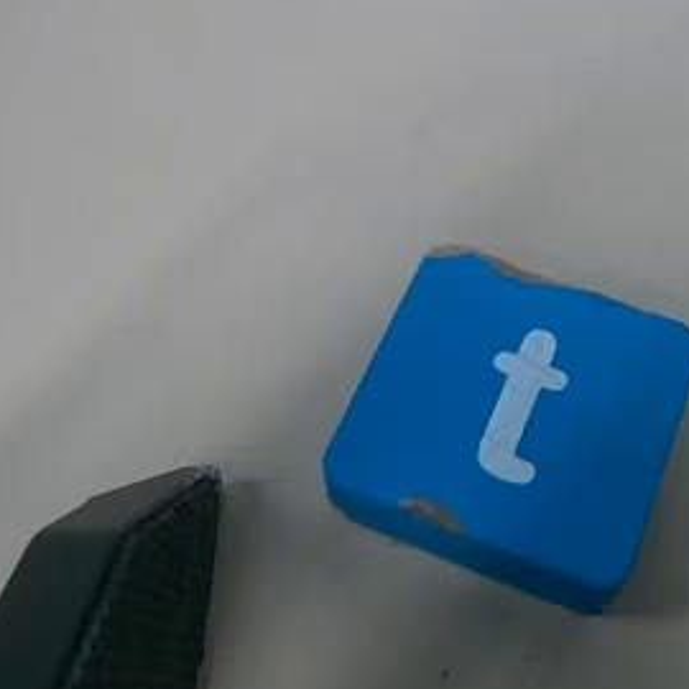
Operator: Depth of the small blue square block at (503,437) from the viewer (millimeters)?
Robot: 96 millimeters
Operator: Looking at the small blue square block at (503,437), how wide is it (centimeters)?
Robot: 3.0 centimeters
